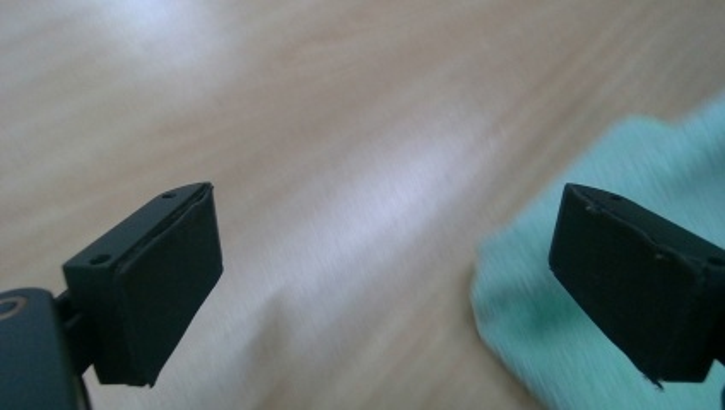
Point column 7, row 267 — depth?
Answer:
roughly 138 mm
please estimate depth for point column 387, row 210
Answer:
roughly 157 mm
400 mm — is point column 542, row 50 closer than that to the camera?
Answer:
yes
